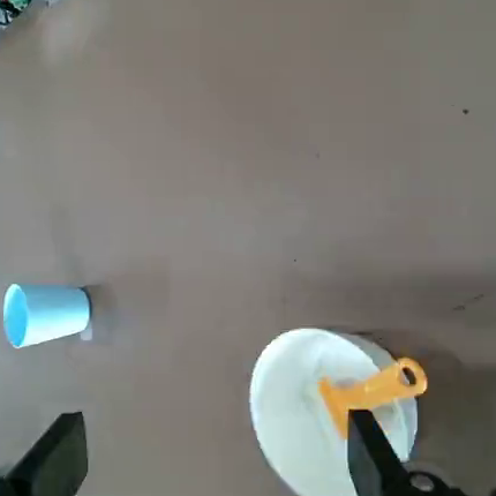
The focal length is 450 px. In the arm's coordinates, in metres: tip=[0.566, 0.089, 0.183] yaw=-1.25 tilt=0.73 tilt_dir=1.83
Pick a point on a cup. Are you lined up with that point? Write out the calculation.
Cup: pixel (39, 313)
Going straight down, the gripper lands at: (420, 323)
Error right in the image ≈ -0.407 m
Error up in the image ≈ -0.033 m, after correcting for the viewing angle (in raw pixels, the point is above the landing spot)
Image right, in the arm's axes = (cos(yaw), sin(yaw)) = (cos(-1.25), sin(-1.25)) = (0.315, -0.949)
Image up, in the arm's axes = (-sin(yaw), cos(yaw)) = (0.949, 0.315)
Move = error right · image right + error up · image up = -0.407 · (0.315, -0.949) + (-0.033) · (0.949, 0.315) = (-0.160, 0.376) m
New position = tip + move = (0.566, 0.089) + (-0.160, 0.376) = (0.406, 0.465) m
Length of the move = √((-0.160)² + 0.376²) = 0.409 m
Lined up (within 0.02 m)? 0.409 ≥ 0.02, so no
